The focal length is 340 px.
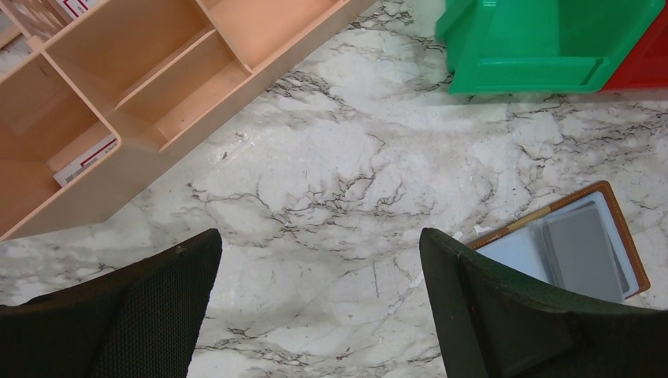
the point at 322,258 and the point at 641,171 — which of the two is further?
the point at 641,171

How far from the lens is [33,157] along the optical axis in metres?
0.24

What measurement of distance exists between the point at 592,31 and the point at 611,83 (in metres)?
0.04

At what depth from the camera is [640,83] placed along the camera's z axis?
0.26 metres

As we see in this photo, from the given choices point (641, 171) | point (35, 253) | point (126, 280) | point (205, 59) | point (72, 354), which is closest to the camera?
point (72, 354)

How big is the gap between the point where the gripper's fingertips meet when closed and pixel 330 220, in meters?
0.13

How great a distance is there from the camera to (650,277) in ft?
0.99

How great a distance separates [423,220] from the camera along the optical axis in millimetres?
284

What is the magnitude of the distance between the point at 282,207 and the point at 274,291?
0.07m

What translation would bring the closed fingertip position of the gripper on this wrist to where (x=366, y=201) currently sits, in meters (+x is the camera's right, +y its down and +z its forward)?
(0.031, -0.012, 0.131)

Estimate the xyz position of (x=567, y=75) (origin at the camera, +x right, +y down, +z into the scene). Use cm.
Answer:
(17.1, -8.8, 25.1)

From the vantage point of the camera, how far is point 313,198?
10.87 inches

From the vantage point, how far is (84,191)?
0.19m

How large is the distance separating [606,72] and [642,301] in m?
0.21

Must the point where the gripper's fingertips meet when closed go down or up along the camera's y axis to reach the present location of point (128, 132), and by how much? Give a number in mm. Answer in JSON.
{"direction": "up", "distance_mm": 53}

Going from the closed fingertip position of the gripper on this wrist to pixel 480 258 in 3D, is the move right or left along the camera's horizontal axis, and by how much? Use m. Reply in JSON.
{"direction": "right", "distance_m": 0.052}

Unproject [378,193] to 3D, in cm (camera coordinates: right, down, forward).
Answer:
(3.4, 0.0, 28.0)

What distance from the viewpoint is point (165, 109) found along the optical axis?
244mm

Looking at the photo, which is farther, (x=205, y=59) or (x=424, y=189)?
(x=424, y=189)

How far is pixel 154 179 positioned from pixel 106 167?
78mm

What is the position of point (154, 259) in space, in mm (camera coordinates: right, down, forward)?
(-57, 20, 105)

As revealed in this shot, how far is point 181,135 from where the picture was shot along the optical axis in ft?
0.75

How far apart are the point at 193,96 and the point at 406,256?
0.21m

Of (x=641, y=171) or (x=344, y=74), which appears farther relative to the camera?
(x=641, y=171)

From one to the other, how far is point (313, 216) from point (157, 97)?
13.9 centimetres

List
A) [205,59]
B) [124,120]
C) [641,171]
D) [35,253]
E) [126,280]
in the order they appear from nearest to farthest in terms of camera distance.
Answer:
[126,280] < [124,120] < [205,59] < [35,253] < [641,171]

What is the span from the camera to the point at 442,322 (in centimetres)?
12.2
